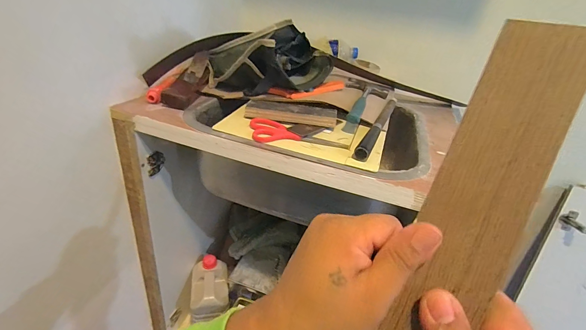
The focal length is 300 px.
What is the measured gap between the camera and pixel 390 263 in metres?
0.184

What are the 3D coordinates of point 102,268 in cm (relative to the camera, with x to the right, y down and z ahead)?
(-43.2, 23.4, 67.5)

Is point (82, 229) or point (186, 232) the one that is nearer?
point (82, 229)

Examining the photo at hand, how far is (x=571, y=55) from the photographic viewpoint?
182 millimetres

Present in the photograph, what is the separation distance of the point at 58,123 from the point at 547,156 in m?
0.648

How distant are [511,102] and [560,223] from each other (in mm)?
986

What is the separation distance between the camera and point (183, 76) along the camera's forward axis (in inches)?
25.99

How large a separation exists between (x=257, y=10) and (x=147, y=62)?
0.462 m

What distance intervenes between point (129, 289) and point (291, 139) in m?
0.603

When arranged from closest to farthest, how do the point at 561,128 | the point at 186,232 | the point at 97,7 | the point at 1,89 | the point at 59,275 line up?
the point at 561,128 → the point at 1,89 → the point at 97,7 → the point at 59,275 → the point at 186,232

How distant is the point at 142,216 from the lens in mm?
698

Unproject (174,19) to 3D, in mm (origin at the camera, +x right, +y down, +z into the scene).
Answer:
(-275, -338, 693)

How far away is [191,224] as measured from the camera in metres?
0.902

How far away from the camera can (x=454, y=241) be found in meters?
0.190

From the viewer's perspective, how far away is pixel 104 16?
0.516 metres

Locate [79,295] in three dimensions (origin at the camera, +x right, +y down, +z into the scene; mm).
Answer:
(-453, 278, 632)

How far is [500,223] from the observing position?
0.182 m

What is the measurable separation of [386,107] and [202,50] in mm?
447

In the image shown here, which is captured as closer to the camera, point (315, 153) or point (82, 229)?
point (315, 153)

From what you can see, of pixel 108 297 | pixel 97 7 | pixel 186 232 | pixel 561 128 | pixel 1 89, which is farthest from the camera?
pixel 186 232

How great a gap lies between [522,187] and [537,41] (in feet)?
0.313

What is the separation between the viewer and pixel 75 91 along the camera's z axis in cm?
50.8
